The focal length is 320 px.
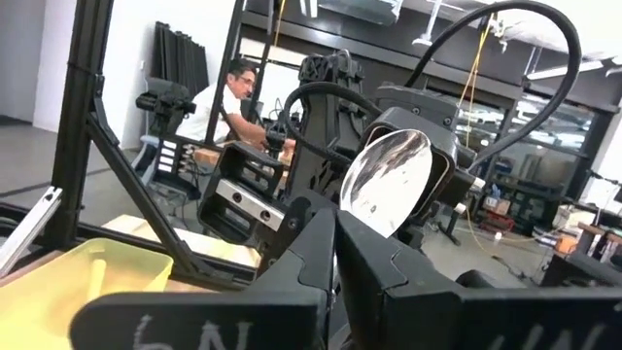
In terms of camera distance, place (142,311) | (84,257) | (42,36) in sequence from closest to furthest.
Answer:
1. (142,311)
2. (84,257)
3. (42,36)

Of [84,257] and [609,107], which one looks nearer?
[84,257]

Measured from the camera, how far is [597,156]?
4.21 m

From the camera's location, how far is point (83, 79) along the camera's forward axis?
46.5cm

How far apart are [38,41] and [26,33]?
11.4 centimetres

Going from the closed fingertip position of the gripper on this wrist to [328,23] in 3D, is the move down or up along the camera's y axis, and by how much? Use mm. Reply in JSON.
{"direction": "up", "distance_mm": 1834}

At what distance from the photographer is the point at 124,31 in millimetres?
3400

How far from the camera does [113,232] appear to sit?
56.1cm

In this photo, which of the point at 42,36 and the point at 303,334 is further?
the point at 42,36

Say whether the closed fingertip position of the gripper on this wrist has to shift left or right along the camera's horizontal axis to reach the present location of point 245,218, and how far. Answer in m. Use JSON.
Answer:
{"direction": "left", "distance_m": 0.051}

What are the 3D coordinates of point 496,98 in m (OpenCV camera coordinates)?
(2.608, -1.021, 4.358)

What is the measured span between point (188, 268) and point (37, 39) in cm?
439.5

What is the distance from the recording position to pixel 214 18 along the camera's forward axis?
12.486ft

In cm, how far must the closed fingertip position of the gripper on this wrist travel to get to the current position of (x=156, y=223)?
48.5

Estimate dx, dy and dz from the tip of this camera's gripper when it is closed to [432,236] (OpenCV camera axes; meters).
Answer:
(1.550, 0.792, 3.845)

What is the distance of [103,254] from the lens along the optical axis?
18.40 inches

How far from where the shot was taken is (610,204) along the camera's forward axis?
3.38 metres

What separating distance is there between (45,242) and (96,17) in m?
0.35

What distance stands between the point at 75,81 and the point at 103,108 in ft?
0.17

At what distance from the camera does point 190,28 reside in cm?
376.8

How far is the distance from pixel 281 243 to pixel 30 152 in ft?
12.66

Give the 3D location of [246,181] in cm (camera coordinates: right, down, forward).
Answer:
(-4.1, 0.6, 20.8)

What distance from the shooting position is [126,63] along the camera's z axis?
347.3 cm

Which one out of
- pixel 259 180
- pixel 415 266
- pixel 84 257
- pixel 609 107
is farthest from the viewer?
pixel 609 107

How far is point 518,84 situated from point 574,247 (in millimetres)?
2306

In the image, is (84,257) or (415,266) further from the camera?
(84,257)

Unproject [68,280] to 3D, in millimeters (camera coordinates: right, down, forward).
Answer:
(-314, 142, 409)
